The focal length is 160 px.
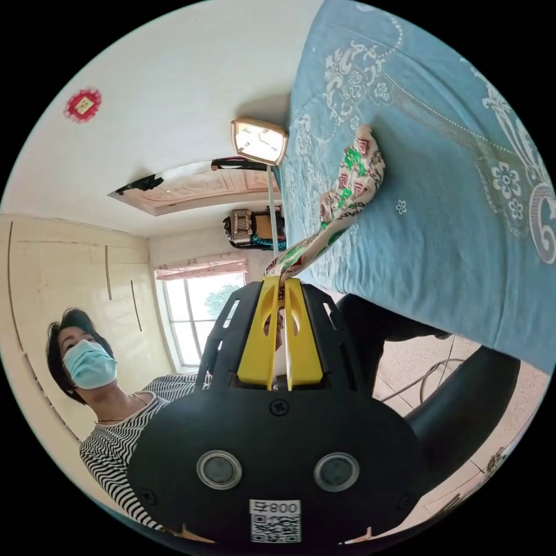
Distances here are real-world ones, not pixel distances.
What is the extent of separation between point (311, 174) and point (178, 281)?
14.726 ft

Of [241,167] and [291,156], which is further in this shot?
[241,167]

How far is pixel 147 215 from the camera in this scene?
2169mm

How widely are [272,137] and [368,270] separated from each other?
1173 millimetres

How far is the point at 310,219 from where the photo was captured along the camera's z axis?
764 mm

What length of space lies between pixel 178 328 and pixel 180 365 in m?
1.331

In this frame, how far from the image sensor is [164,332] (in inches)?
153.07

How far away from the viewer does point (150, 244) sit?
3.478 metres

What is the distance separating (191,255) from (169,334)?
2.573 metres

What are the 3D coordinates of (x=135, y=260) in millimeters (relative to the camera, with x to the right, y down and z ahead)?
(-3549, -547, 2987)

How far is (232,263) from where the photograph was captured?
12.223 ft

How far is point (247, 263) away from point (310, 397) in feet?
12.513

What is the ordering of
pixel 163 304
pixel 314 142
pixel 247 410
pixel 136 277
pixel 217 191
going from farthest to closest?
pixel 163 304
pixel 136 277
pixel 217 191
pixel 314 142
pixel 247 410

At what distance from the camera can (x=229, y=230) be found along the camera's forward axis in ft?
9.321

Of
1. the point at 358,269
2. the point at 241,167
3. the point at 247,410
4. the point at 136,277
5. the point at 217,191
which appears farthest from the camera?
the point at 136,277

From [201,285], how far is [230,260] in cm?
115.7

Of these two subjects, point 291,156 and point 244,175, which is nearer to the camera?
point 291,156

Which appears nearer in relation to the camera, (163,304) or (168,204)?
(168,204)

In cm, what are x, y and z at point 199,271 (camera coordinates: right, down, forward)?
(-200.0, -26.8, 371.5)

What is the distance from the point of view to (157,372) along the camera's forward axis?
3224 millimetres

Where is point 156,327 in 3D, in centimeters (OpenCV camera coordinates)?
(-349.3, 126.4, 368.4)

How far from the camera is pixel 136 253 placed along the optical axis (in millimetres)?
3058

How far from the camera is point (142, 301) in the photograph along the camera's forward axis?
10.567ft
